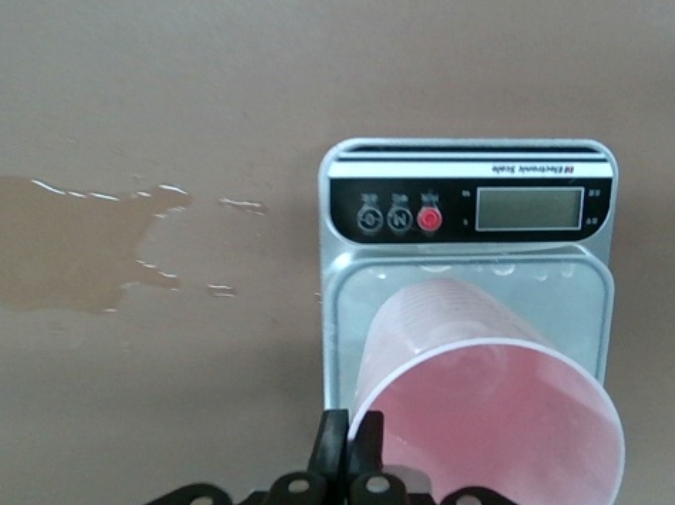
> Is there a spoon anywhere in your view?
No, there is no spoon in view.
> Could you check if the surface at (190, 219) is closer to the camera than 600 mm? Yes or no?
Yes.
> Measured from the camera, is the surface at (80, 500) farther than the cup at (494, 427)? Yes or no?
Yes.
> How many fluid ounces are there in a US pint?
There are 16 US fluid ounces in a US pint.
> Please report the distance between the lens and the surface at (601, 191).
266 mm.
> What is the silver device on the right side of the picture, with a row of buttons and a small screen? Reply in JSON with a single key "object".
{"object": "electronic scale"}
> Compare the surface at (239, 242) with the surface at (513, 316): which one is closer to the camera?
The surface at (513, 316).
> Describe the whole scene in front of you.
A pink plastic cup is tipped on its side over a silver electronic scale, with your black gripper at its rim. The scale sits on a plain brownish-grey surface, and a puddle of clear liquid with a few stray drops lies to the left.
